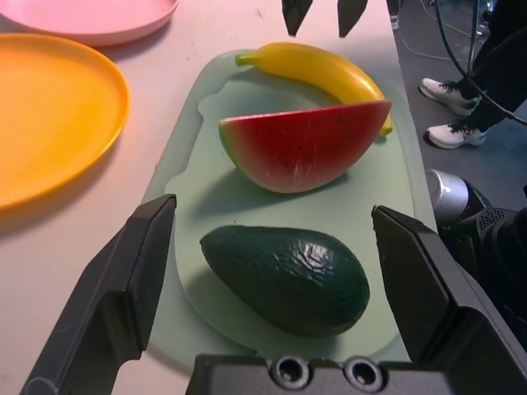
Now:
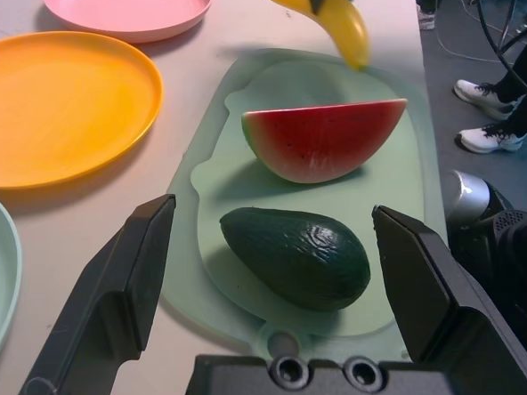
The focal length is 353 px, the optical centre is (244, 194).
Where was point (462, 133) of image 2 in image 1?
[430, 129]
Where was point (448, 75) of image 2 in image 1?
[413, 73]
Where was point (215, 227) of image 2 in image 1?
[196, 248]
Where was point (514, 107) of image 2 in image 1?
[476, 103]
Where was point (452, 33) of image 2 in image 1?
[415, 33]
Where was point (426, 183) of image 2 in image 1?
[414, 187]
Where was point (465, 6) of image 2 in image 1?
[425, 7]
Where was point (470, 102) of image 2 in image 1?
[435, 100]
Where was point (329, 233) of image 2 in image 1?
[324, 251]
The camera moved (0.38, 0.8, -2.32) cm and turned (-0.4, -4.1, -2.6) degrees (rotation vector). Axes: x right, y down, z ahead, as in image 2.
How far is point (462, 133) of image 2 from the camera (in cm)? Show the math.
Match in image 1: (430, 129)
Lens distortion: small
With the camera's turn undone = (430, 129) rotated by (0.4, 4.1, 2.6) degrees = (467, 133)
Parallax in x = 467 - 462 = 5 px, too small to triangulate
Estimated depth ≈ 150.6 cm
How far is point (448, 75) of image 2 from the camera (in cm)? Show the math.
Match in image 1: (413, 73)
Lens distortion: small
With the camera's turn undone = (413, 73) rotated by (0.4, 4.1, 2.6) degrees = (451, 74)
Parallax in x = 451 - 448 = 3 px, too small to triangulate
Estimated depth ≈ 181.6 cm
